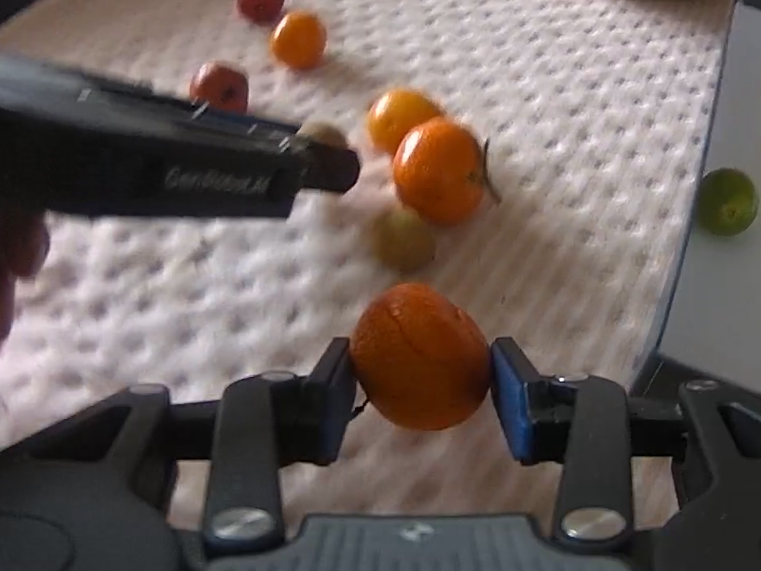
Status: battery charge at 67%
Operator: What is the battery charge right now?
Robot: The battery charge is at 67%.
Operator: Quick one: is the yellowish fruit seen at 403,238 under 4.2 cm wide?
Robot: yes
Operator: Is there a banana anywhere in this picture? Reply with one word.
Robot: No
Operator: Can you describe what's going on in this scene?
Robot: A gripper at the bottom of the view is holding an orange fruit between its jaws, above a pale, dimpled surface. More small fruits in orange, yellowish and red tones are scattered beyond it, with a green one off to the right. Another dark device with lettering on its side reaches in from the left.
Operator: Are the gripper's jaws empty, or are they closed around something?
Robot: Closed around an orange fruit
